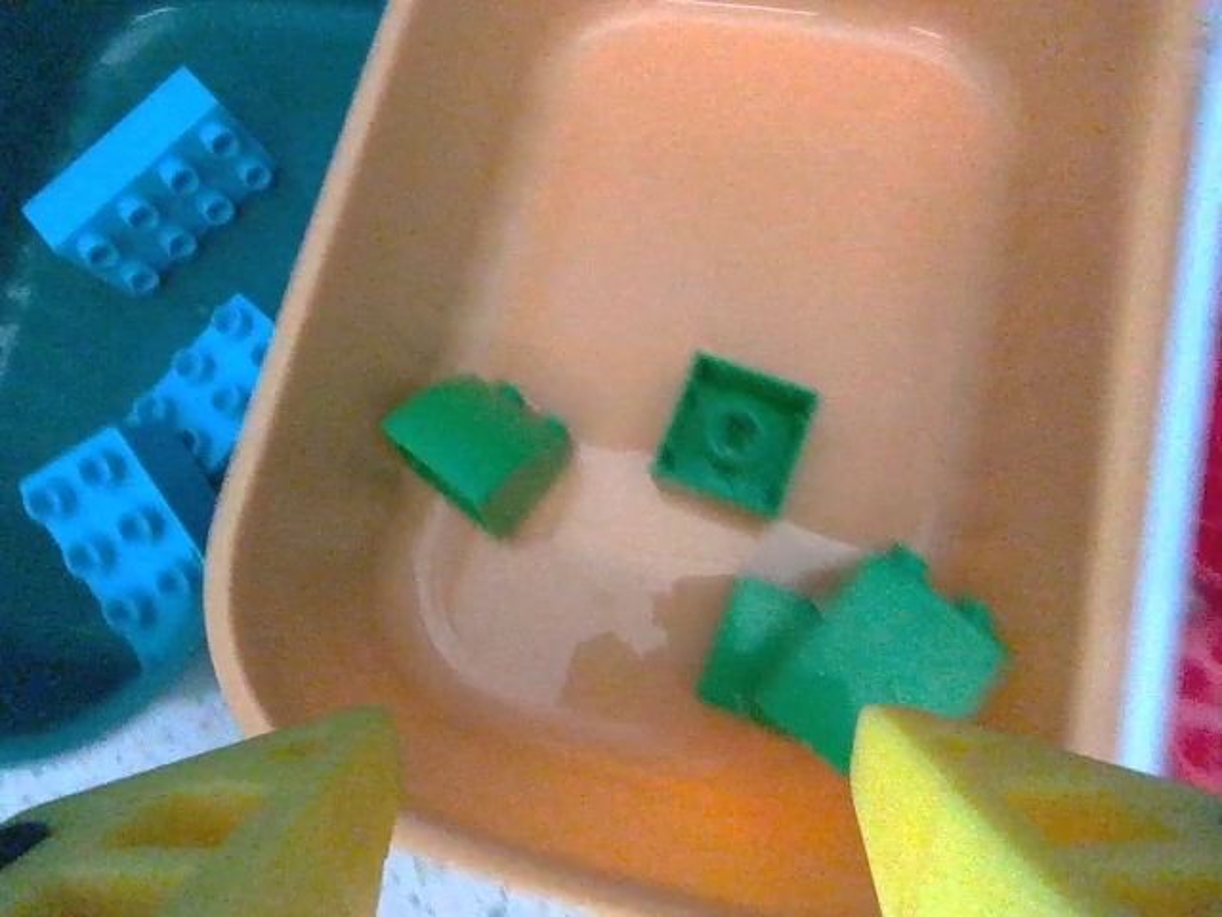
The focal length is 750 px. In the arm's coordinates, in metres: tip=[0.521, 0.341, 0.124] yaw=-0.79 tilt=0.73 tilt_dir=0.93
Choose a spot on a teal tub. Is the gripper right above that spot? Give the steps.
Teal tub: pixel (58, 346)
Going straight down, the gripper lands at: (674, 704)
Error right in the picture ≈ -0.196 m
Error up in the picture ≈ 0.110 m
Picture right, in the arm's axes = (cos(yaw), sin(yaw)) = (cos(-0.79), sin(-0.79)) = (0.704, -0.710)
Picture up, in the arm's axes = (-sin(yaw), cos(yaw)) = (0.710, 0.704)
Move = error right × picture right + error up × picture up = -0.196 × (0.704, -0.710) + 0.110 × (0.710, 0.704) = (-0.060, 0.217) m
Target = tip + move = (0.521, 0.341) + (-0.060, 0.217) = (0.461, 0.558) m
Distance to move = √((-0.060)² + 0.217²) = 0.225 m
Lined up (within 0.02 m)? 0.225 ≥ 0.02, so no
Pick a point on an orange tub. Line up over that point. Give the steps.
Orange tub: pixel (306, 383)
Going straight down, the gripper lands at: (674, 704)
Error right in the picture ≈ -0.071 m
Error up in the picture ≈ 0.066 m
Picture right, in the arm's axes = (cos(yaw), sin(yaw)) = (cos(-0.79), sin(-0.79)) = (0.704, -0.710)
Picture up, in the arm's axes = (-sin(yaw), cos(yaw)) = (0.710, 0.704)
Move = error right × picture right + error up × picture up = -0.071 × (0.704, -0.710) + 0.066 × (0.710, 0.704) = (-0.003, 0.097) m
Target = tip + move = (0.521, 0.341) + (-0.003, 0.097) = (0.518, 0.438) m
Distance to move = √((-0.003)² + 0.097²) = 0.097 m
Lined up before the move (within 0.02 m)? 0.097 ≥ 0.02, so no
